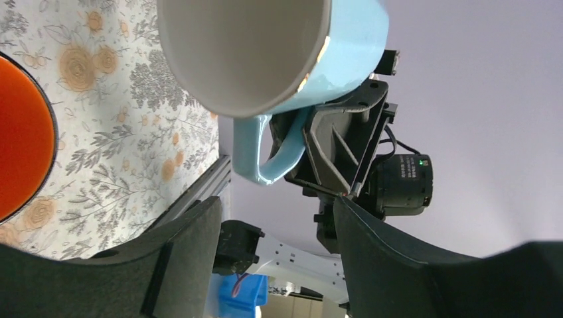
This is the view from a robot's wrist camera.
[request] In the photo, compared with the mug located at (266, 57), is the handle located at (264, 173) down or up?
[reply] down
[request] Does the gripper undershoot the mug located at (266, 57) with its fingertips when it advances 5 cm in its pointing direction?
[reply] No
